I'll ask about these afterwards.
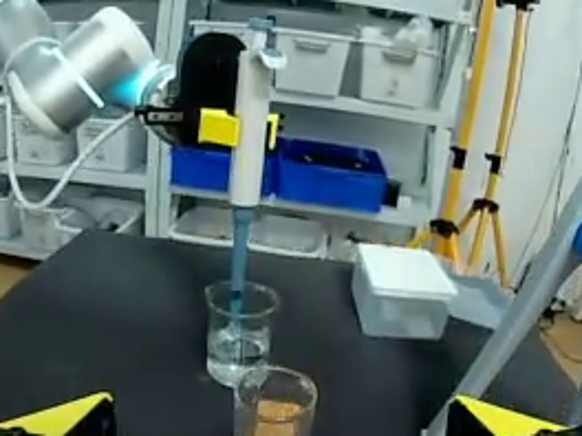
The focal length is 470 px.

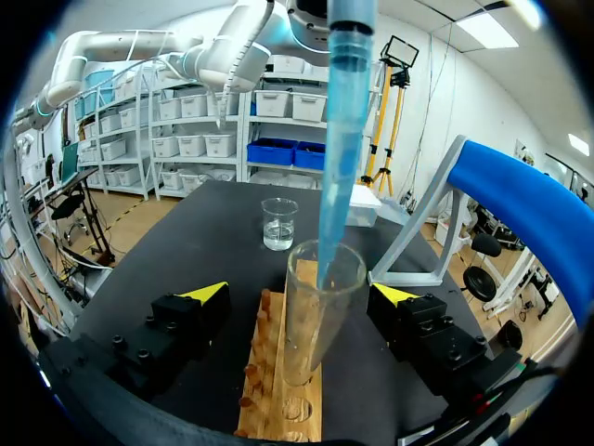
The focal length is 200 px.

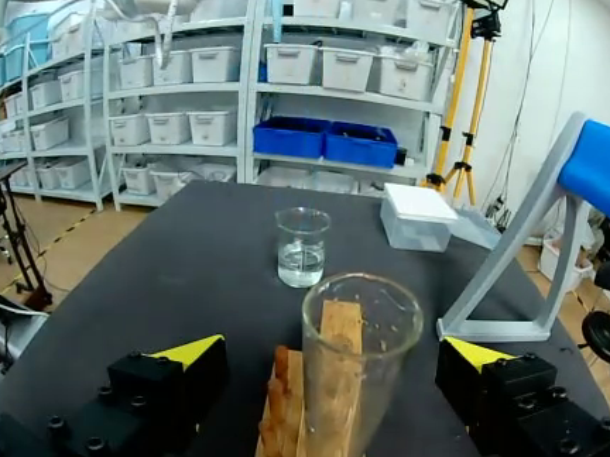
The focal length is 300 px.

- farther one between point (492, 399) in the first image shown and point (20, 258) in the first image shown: Point (20, 258) in the first image shown.
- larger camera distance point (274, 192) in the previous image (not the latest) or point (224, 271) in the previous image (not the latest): Point (274, 192) in the previous image (not the latest).
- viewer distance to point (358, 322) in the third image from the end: 54.9 cm.
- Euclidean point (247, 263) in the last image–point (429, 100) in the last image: 196.9 cm.
